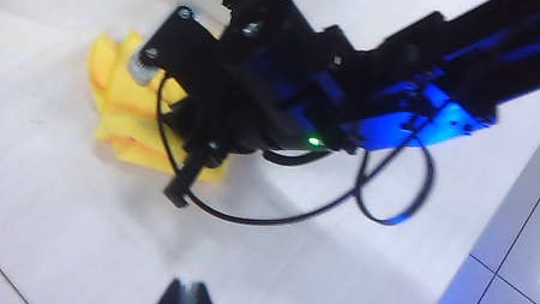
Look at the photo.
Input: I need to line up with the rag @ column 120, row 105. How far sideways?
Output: Left: 10.5 cm.
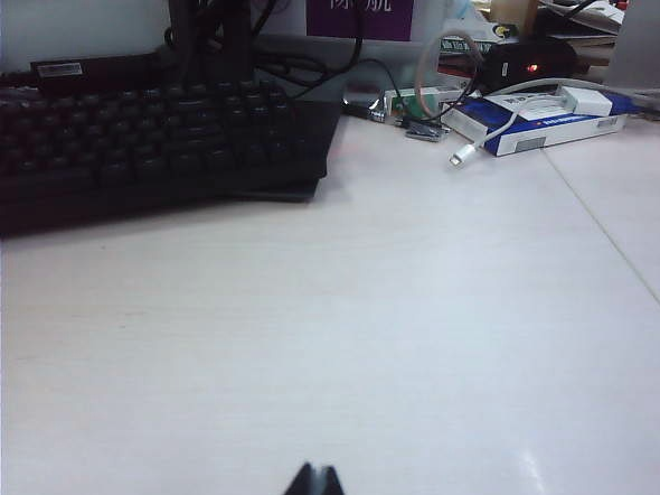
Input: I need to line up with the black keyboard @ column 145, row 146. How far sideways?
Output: Left: 15.8 cm.
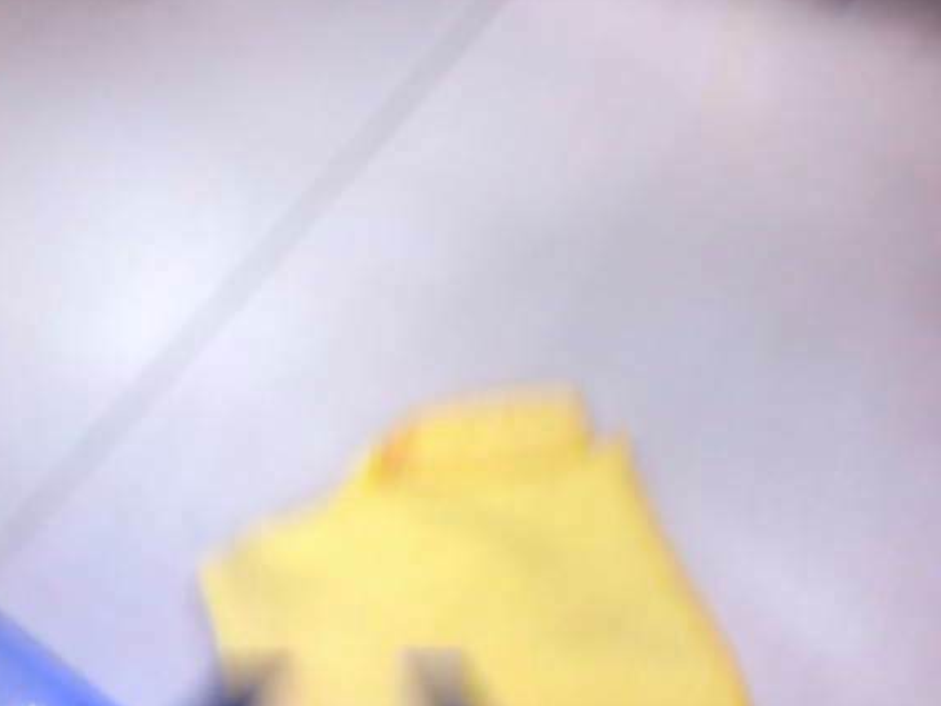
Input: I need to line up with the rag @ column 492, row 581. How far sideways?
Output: Right: 3.5 cm.
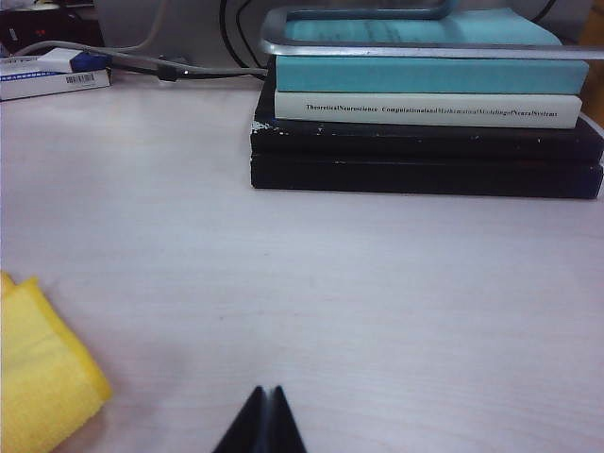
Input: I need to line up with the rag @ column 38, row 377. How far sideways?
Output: Left: 11.1 cm.
